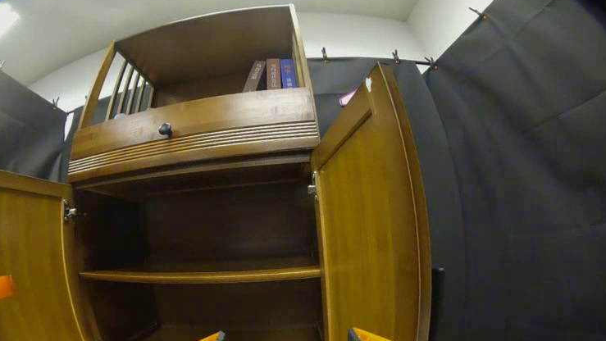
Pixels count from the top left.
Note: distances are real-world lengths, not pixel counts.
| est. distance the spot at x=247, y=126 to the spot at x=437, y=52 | 191.5 centimeters |
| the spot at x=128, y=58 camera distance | 73.1 centimeters |
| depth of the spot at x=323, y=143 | 40.8 centimeters |
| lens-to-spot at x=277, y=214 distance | 81.0 centimeters |
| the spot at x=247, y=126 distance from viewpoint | 49.1 centimeters |
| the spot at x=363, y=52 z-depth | 181.5 centimeters |
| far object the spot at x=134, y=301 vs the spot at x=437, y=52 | the spot at x=437, y=52 |
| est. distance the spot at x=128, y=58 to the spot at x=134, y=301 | 97.1 centimeters |
